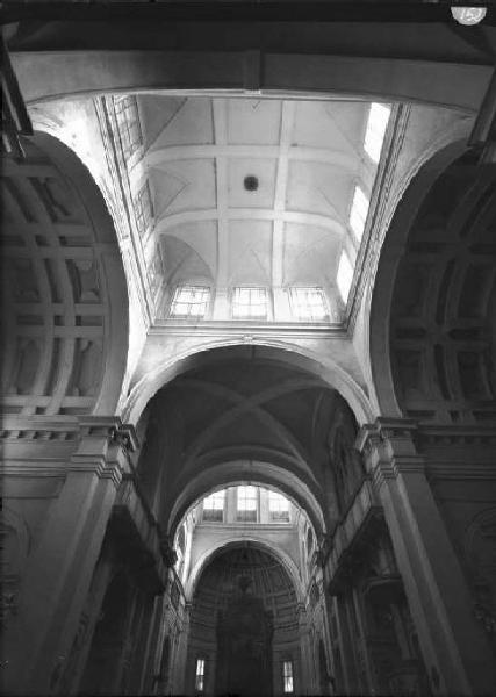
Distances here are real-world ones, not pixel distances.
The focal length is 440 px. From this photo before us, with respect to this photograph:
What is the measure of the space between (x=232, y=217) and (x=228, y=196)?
0.81m

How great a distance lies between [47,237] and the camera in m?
11.3

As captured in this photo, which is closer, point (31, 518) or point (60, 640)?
point (60, 640)

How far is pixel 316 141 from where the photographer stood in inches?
569

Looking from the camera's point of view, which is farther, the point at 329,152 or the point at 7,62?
the point at 329,152

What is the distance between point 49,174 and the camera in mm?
9953

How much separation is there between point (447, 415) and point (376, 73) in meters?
8.36

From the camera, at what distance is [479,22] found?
5.63 metres

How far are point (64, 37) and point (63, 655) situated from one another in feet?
33.8

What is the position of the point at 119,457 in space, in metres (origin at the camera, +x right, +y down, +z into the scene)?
(-3.20, 2.70, 10.91)

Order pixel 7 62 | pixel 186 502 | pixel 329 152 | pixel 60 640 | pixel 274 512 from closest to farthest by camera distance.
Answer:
pixel 7 62
pixel 60 640
pixel 329 152
pixel 186 502
pixel 274 512

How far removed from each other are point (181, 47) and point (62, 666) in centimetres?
1070

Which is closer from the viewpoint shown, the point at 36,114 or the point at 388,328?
the point at 36,114

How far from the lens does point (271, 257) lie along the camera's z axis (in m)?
17.6

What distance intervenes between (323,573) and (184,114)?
59.5 feet

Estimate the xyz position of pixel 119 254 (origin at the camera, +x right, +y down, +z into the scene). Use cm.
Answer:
(-345, -250, 1177)

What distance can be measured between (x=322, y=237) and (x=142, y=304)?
24.3ft

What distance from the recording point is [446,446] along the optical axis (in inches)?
435

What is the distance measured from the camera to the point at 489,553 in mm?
9312

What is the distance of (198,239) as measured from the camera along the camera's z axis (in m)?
17.2

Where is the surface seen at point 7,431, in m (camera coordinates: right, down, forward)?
(-6.23, 2.15, 11.38)

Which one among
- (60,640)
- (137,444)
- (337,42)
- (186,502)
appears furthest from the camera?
(186,502)

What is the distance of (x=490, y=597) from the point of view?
8703mm
